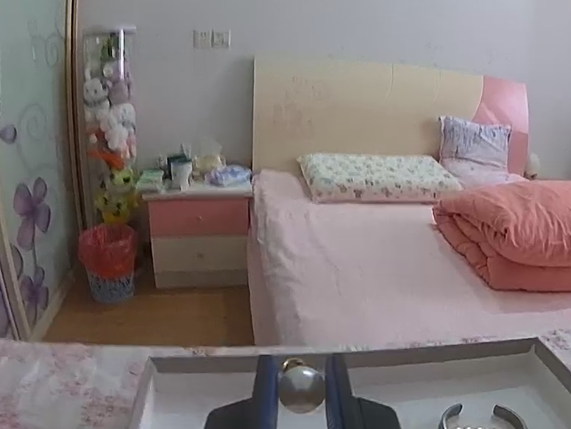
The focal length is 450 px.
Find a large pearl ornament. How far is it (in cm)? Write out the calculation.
Location: (301, 391)
Edge pixels: (301, 360), (301, 413)
Span in the image = 413 - 360 = 53 px
Real span ~ 1.5 cm
Depth = focal length * real span / span in the image = 450 * 1.5 / 53 = 12.7 cm
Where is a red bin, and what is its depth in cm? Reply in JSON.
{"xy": [107, 262], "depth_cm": 178.3}
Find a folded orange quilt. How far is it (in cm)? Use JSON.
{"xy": [546, 228], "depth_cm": 111.3}
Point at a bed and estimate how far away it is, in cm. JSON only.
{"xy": [377, 258], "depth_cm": 134.0}
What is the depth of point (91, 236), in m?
1.832
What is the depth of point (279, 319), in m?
1.081
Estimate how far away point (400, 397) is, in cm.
33.4
